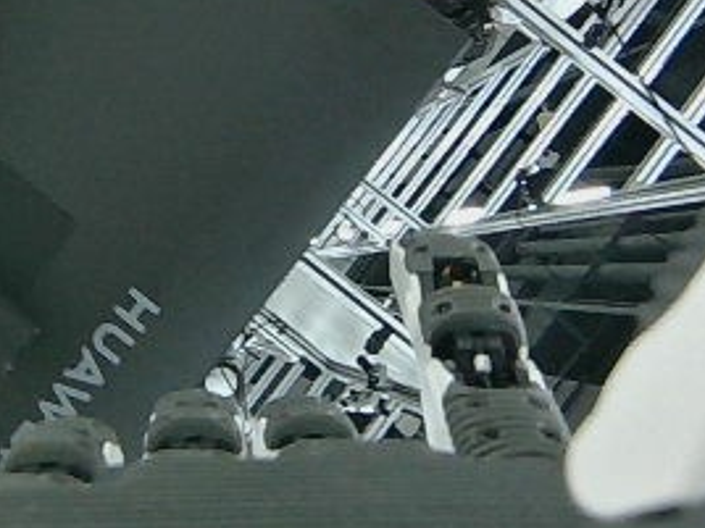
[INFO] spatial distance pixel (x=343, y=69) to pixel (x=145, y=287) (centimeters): 15.1
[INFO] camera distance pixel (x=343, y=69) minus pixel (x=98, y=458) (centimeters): 46.8
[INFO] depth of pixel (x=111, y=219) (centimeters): 60.6
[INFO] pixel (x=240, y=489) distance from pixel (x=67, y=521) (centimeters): 1.6
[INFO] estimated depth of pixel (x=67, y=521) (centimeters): 10.3
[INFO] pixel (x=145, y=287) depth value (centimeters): 60.5
